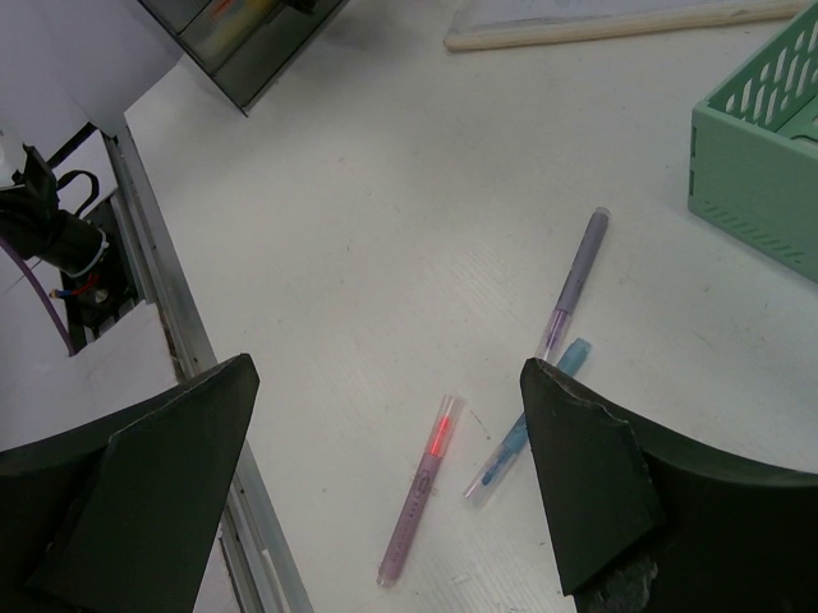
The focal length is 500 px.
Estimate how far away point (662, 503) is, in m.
0.069
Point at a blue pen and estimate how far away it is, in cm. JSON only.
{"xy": [506, 452], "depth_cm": 29.9}
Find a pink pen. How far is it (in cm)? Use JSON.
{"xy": [396, 554], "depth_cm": 30.0}
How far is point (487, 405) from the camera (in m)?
0.323
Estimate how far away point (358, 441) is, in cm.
35.0
